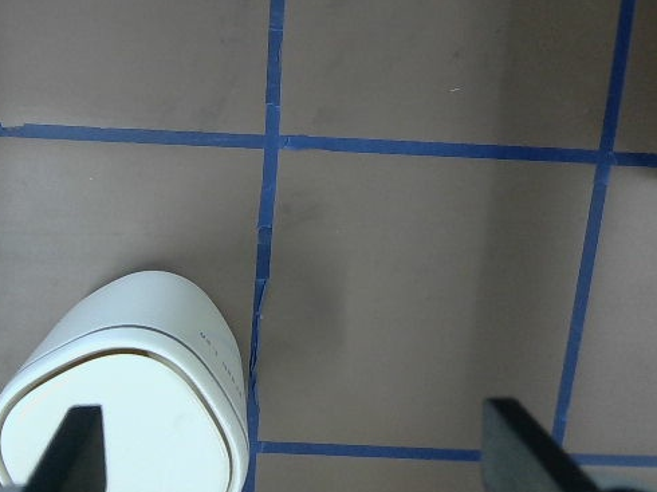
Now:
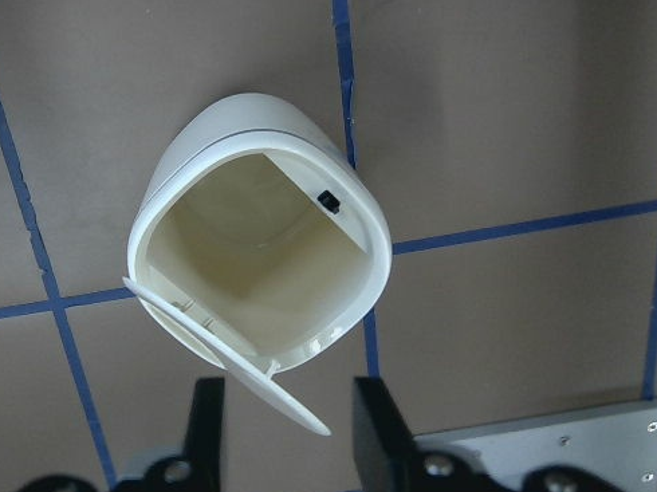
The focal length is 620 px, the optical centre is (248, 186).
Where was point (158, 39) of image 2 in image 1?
[95, 205]
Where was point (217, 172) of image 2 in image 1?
hidden
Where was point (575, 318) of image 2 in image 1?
out of view
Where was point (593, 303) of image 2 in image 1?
out of view
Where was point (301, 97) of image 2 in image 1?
[216, 284]
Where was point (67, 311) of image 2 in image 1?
out of view
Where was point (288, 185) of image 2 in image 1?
hidden
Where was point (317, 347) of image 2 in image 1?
out of view
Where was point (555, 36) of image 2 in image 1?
[458, 281]
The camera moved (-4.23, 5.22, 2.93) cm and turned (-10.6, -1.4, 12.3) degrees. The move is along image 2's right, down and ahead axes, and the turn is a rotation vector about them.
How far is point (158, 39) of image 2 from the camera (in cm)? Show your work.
Same point in image 1: (95, 205)
Lens distortion: small
Corrected for the turn = (95, 205) rotated by (10.6, 1.4, -12.3) degrees = (105, 121)
Disparity in y = 121 − 39 = 82 px
Pixels from centre = 121 − 186 = -65 px
Depth = (focal length × move down − pixels from centre × move ahead) ÷ disparity = (620 × 5.22 − (-65) × 2.93) ÷ 82 = (3236.4 − (-190.45)) ÷ 82 = 3426.85 ÷ 82 = 41.8 cm
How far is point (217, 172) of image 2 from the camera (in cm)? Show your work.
Same point in image 1: hidden, so can't triangulate
Depth ≈ 44.6 cm
